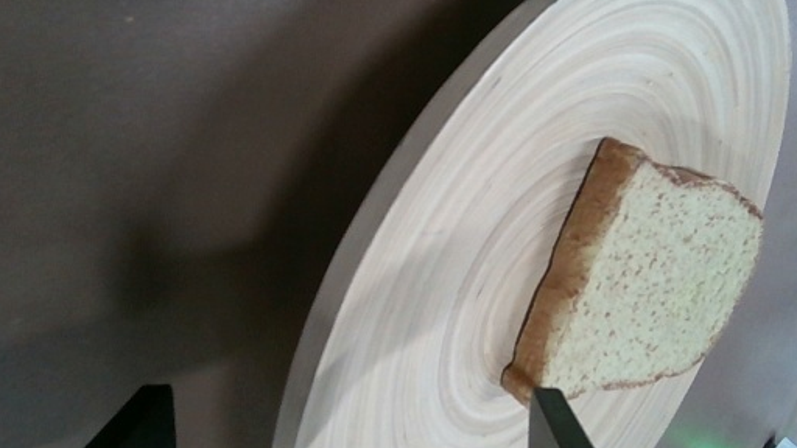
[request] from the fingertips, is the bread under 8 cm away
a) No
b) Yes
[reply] a) No
